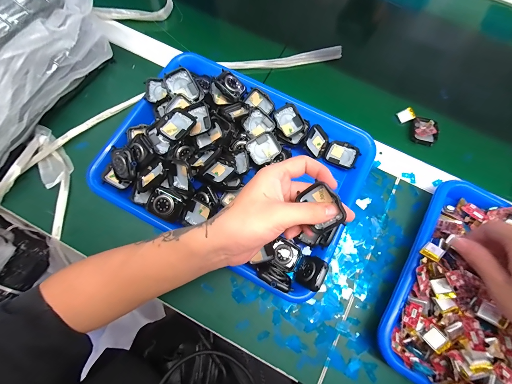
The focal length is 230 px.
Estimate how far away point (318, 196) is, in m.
0.212
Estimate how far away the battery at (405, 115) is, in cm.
36.4
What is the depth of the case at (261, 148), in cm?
31.3
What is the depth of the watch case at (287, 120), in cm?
32.8
